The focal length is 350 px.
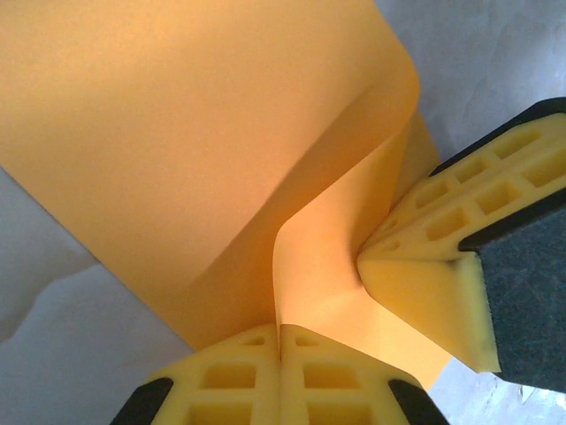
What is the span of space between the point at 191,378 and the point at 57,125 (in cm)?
5.5

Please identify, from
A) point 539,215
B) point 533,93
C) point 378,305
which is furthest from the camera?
point 533,93

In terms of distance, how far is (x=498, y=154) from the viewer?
94 millimetres

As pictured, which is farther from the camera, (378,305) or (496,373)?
(378,305)

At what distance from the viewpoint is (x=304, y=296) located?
0.098m

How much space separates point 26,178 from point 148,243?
2.6 cm

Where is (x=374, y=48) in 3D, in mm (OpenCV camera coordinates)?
(29, -49, 102)

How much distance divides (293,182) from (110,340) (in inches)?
2.25

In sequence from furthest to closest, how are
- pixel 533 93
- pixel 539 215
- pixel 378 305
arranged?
pixel 533 93, pixel 378 305, pixel 539 215

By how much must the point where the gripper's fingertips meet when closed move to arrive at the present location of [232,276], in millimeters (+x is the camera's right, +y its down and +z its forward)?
(-12, -19, -6)

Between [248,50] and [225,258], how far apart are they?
0.167ft

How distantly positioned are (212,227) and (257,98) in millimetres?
34

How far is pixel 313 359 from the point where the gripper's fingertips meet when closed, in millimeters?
23

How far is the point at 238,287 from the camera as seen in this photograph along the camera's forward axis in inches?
3.48

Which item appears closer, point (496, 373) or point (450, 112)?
point (496, 373)

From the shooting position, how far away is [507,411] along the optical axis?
0.521 ft

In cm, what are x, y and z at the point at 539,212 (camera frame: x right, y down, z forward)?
(4.8, 0.0, 6.2)

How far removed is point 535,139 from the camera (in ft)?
0.287

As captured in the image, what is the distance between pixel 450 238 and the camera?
0.076m

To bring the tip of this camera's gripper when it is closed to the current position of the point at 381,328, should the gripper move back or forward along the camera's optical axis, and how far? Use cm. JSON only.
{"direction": "forward", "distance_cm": 2.0}

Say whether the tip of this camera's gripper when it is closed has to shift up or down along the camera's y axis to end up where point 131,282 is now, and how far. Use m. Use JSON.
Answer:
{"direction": "up", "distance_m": 0.020}

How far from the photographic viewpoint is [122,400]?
7.8 centimetres

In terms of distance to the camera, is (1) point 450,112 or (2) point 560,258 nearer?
(2) point 560,258

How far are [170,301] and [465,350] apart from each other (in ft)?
0.228

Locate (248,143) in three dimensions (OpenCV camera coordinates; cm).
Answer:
(-0.7, -1.8, 8.6)

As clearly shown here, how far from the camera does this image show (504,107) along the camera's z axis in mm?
135

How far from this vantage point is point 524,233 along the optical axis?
0.207 ft
